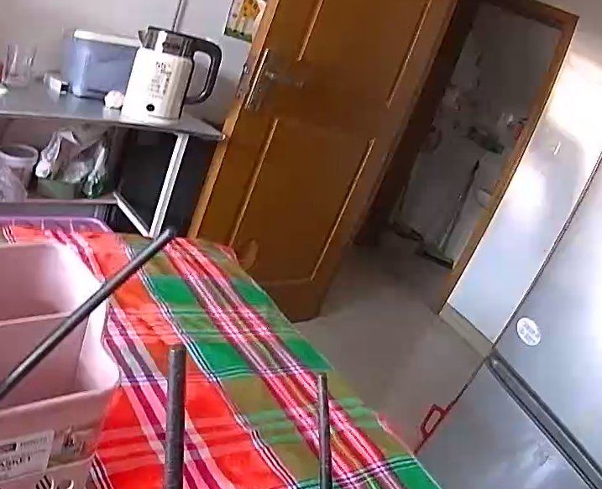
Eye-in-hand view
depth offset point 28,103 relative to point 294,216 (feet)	-2.3
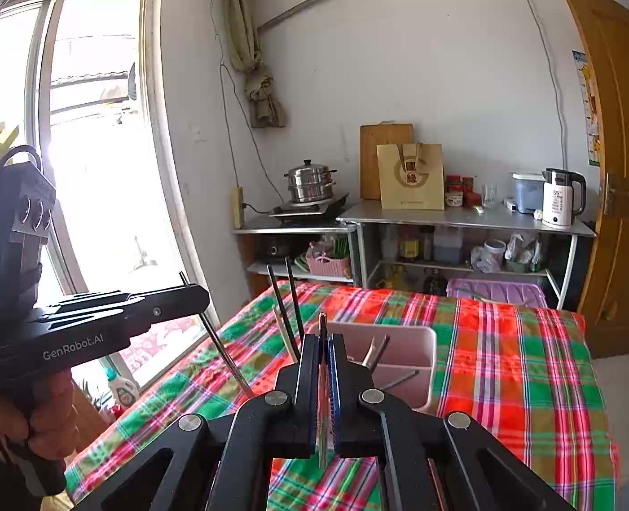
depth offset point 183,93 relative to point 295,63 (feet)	-1.1
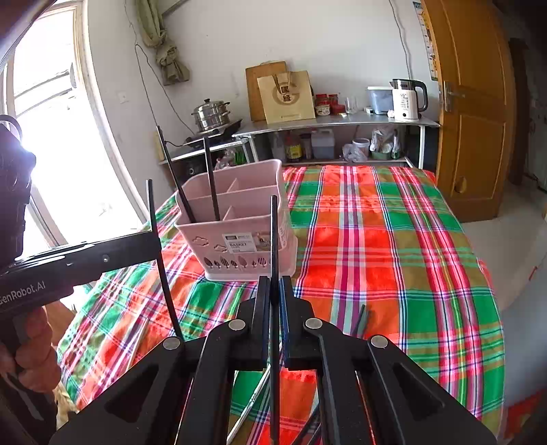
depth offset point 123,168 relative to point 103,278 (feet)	2.4
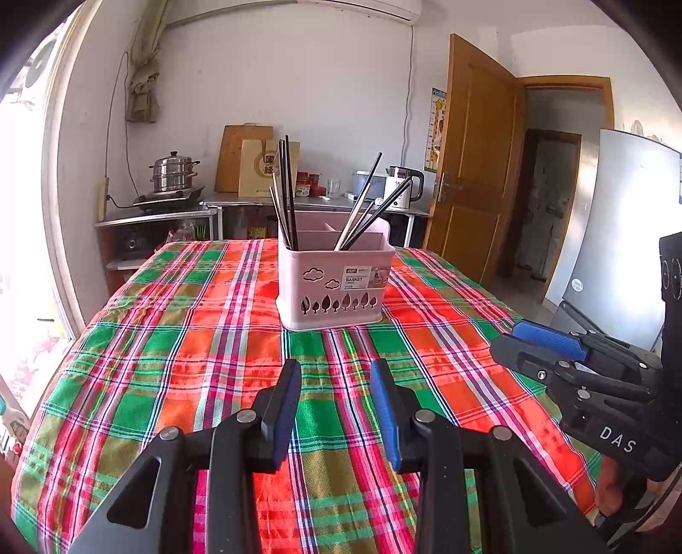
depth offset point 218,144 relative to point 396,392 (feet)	4.0
